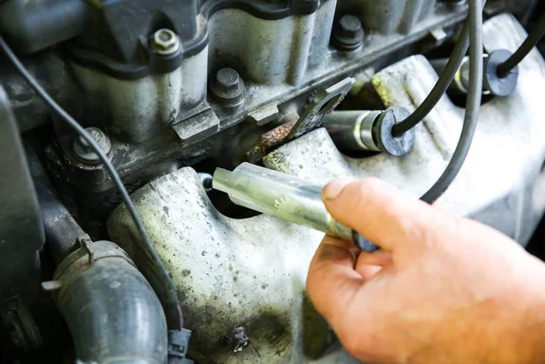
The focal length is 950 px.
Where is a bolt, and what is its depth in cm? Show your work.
Pixel: (86, 147)
Opposite edges: (76, 156), (106, 136)
Apparent size = √((106 - 76)² + (156 - 136)²) = 36 px
True size ≈ 2.2 cm
Distance from the camera = focal length × true size / apparent size = 950 × 2.2 / 36 = 58.1 cm
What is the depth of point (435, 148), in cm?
66.8
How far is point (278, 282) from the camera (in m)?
0.601
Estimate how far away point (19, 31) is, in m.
0.504
